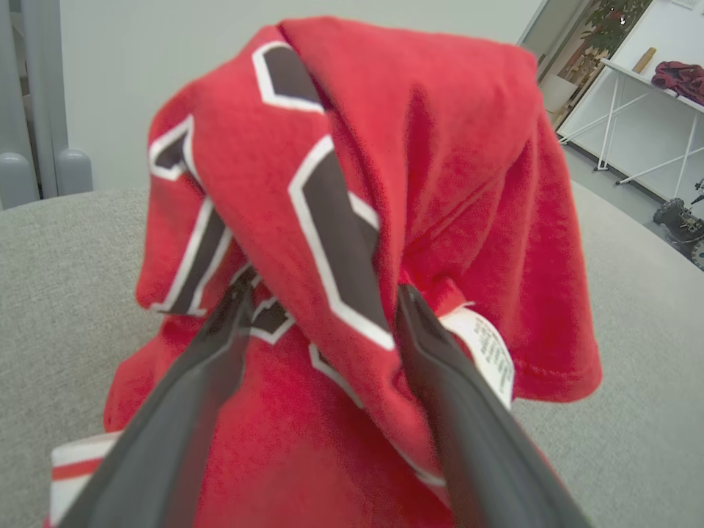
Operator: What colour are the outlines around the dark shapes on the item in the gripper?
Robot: White
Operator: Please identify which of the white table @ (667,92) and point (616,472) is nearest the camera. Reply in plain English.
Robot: Point (616,472), I think.
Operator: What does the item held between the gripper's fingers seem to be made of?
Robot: It seems to be made of soft fabric.
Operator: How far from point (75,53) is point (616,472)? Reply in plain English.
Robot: I get 626 millimeters.
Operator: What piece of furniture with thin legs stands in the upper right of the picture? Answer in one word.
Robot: Table
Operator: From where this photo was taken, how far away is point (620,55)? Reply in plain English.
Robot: Roughly 2958 millimeters.
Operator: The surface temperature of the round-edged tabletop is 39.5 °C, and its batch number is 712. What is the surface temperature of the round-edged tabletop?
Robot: 39.5 °C
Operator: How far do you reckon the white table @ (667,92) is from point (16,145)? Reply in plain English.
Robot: About 3636 millimeters.
